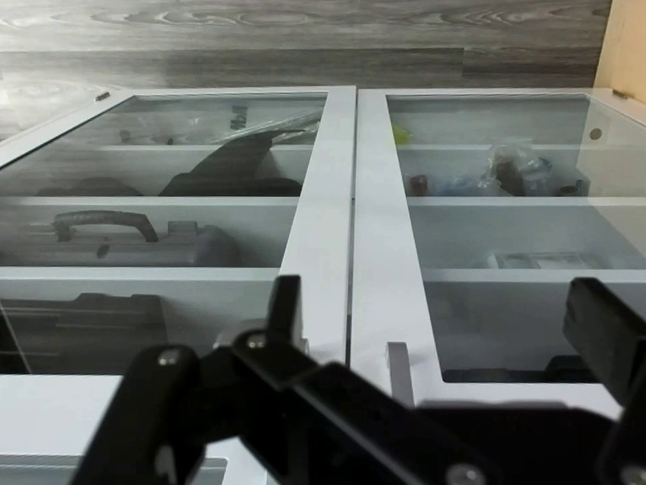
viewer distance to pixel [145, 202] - 29.3 inches.
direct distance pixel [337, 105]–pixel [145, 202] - 19.3 inches.
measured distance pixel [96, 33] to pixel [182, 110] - 13.5 inches.
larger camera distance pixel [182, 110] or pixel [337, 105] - Pixel [182, 110].
